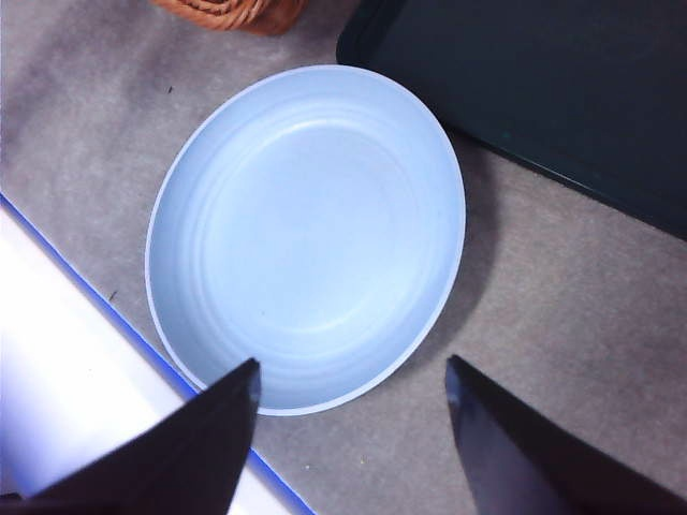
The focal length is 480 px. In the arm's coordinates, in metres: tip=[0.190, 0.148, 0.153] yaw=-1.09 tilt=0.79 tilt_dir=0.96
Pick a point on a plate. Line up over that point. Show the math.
Plate: pixel (304, 246)
Going straight down, the gripper lands at: (464, 391)
Gap right in the picture ≈ -0.089 m
Gap up in the picture ≈ 0.085 m
Picture right, in the arm's axes = (cos(yaw), sin(yaw)) = (cos(-1.09), sin(-1.09)) = (0.462, -0.887)
Picture up, in the arm's axes = (-sin(yaw), cos(yaw)) = (0.887, 0.462)
Move = gap right · picture right + gap up · picture up = -0.089 · (0.462, -0.887) + 0.085 · (0.887, 0.462) = (0.034, 0.118) m
Goal = tip + move = (0.190, 0.148) + (0.034, 0.118) = (0.224, 0.266) m
Length of the move = √(0.034² + 0.118²) = 0.123 m
Lined up before the move (within 0.02 m)? 0.123 ≥ 0.02, so no
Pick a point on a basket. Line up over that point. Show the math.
Basket: pixel (259, 16)
Going straight down, the gripper lands at: (464, 391)
Gap right in the picture ≈ -0.103 m
Gap up in the picture ≈ 0.223 m
Picture right, in the arm's axes = (cos(yaw), sin(yaw)) = (cos(-1.09), sin(-1.09)) = (0.462, -0.887)
Picture up, in the arm's axes = (-sin(yaw), cos(yaw)) = (0.887, 0.462)
Move = gap right · picture right + gap up · picture up = -0.103 · (0.462, -0.887) + 0.223 · (0.887, 0.462) = (0.150, 0.194) m
Goal = tip + move = (0.190, 0.148) + (0.150, 0.194) = (0.340, 0.342) m
Length of the move = √(0.150² + 0.194²) = 0.245 m
Lined up before the move (within 0.02 m)? 0.245 ≥ 0.02, so no
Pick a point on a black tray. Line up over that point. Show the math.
Black tray: pixel (571, 86)
Going straight down, the gripper lands at: (464, 391)
Gap right in the picture ≈ 0.066 m
Gap up in the picture ≈ 0.150 m
Picture right, in the arm's axes = (cos(yaw), sin(yaw)) = (cos(-1.09), sin(-1.09)) = (0.462, -0.887)
Picture up, in the arm's axes = (-sin(yaw), cos(yaw)) = (0.887, 0.462)
Move = gap right · picture right + gap up · picture up = 0.066 · (0.462, -0.887) + 0.150 · (0.887, 0.462) = (0.164, 0.011) m
Goal = tip + move = (0.190, 0.148) + (0.164, 0.011) = (0.354, 0.159) m
Length of the move = √(0.164² + 0.011²) = 0.164 m
Lined up before the move (within 0.02 m)? 0.164 ≥ 0.02, so no
